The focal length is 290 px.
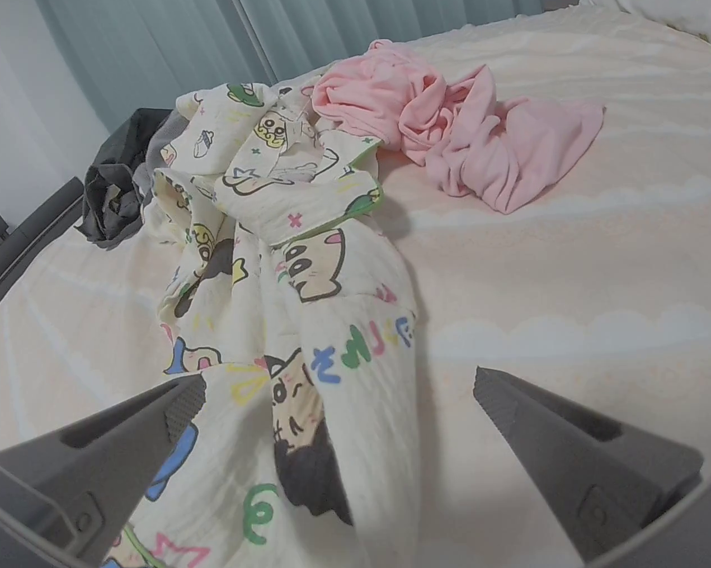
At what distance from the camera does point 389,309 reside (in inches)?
4.11

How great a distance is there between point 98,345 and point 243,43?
5.171ft

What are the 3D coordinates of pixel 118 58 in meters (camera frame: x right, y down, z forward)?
(-1.560, -1.421, 1.158)

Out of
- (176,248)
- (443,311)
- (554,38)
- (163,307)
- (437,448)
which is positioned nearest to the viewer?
(437,448)

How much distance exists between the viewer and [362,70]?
24.6cm

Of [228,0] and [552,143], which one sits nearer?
[552,143]

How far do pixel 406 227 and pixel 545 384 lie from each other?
0.11m

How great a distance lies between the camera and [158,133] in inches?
12.49

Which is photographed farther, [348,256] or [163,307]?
[163,307]

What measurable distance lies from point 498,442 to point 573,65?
40.8 cm

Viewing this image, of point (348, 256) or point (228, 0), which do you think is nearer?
point (348, 256)

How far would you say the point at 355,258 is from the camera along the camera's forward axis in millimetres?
110

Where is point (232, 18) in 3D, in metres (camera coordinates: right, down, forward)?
(-0.590, -1.279, 0.969)

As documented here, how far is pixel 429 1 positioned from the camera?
2.725 feet

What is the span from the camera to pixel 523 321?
4.23 inches

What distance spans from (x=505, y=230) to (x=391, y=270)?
72 millimetres

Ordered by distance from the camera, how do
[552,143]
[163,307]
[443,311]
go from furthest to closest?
[163,307] > [552,143] > [443,311]

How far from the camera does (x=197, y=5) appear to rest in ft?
2.99

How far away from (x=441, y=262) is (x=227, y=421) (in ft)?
0.40

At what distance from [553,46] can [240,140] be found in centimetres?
46.8

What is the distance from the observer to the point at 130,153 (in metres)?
0.36

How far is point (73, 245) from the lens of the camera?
1.543ft

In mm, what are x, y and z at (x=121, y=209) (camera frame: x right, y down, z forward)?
(-335, -95, 329)
